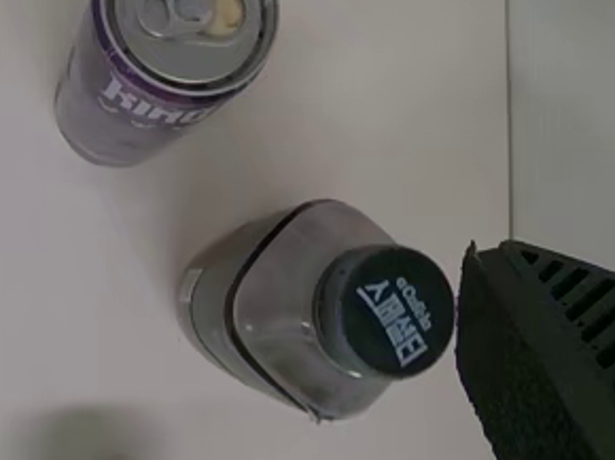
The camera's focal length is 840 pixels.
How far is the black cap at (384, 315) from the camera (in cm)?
24.3
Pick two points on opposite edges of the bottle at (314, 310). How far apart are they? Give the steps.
Real size ≈ 7.1 cm
Endpoints: (262, 390), (374, 222)
Apparent size = sqrt((374 - 262)^2 + (390 - 222)^2) = 202 px
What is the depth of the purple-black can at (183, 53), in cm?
24.8
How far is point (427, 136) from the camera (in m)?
0.437
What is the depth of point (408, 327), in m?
0.244
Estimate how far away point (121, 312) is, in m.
0.384
